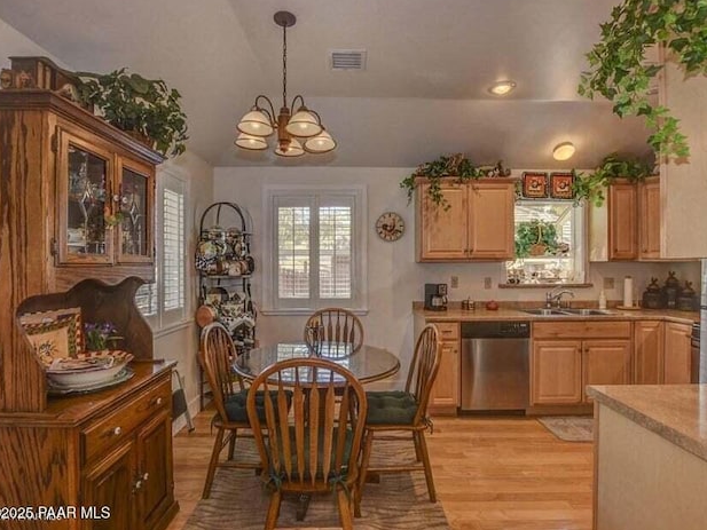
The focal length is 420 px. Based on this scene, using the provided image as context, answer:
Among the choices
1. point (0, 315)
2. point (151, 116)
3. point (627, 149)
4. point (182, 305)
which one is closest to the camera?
point (0, 315)

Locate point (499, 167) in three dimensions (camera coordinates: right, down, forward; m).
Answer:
(1.47, -0.99, 4.30)

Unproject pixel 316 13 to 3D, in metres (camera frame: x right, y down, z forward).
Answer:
(-0.22, -1.51, 2.54)

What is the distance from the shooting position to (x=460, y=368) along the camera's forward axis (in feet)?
12.8

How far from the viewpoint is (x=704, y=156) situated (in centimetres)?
117

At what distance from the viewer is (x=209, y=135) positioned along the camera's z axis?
3817 millimetres

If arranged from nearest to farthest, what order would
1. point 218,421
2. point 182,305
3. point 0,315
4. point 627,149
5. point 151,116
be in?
point 0,315 < point 151,116 < point 218,421 < point 182,305 < point 627,149

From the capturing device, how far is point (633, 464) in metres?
1.33

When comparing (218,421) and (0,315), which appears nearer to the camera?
(0,315)

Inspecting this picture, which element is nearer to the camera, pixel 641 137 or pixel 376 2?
pixel 376 2

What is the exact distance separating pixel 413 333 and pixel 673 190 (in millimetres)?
3479

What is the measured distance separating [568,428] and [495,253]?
170cm

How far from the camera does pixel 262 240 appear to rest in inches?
180

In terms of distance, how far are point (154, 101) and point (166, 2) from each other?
530 millimetres

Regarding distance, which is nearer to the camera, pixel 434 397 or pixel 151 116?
pixel 151 116

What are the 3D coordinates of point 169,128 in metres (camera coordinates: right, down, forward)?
(-0.99, -0.73, 2.27)

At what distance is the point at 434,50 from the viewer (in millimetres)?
2910

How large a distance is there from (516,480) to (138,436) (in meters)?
2.34

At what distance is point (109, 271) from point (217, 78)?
1796 mm

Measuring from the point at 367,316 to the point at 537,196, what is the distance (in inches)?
89.5

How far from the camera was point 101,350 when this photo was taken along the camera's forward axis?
216cm

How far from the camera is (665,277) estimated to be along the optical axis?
15.1 ft

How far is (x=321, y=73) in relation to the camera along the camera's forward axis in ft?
10.6
